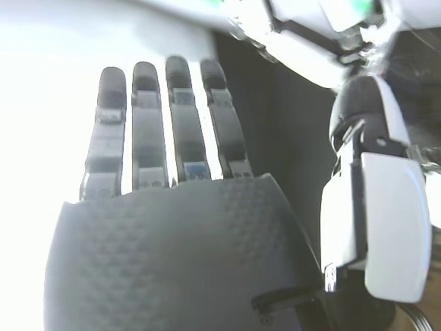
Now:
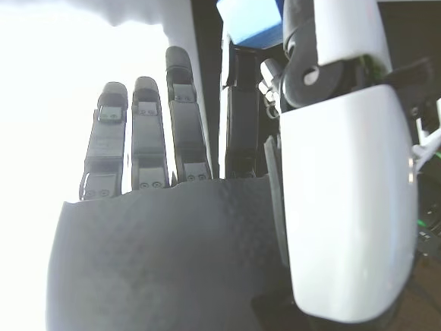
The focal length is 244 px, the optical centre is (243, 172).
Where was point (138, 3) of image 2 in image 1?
[180, 48]
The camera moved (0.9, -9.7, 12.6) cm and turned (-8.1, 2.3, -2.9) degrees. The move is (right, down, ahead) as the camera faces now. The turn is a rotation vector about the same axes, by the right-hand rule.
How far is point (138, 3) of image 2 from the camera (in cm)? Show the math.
Same point in image 1: (180, 48)
Lens distortion: too large to triangulate
Depth ≈ 30.9 cm
